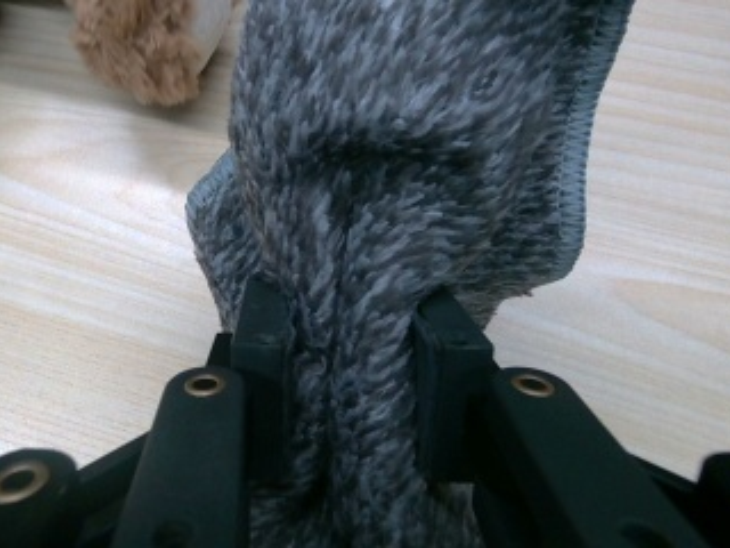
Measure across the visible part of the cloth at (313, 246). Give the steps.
Actual size ~ 7.7 cm
Endpoints: (188, 220), (529, 292)
Size in the image = sqrt((529 - 188)**2 + (292 - 220)**2) = 349 px
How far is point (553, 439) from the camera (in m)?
0.06
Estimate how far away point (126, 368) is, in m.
0.17
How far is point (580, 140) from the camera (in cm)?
8.7
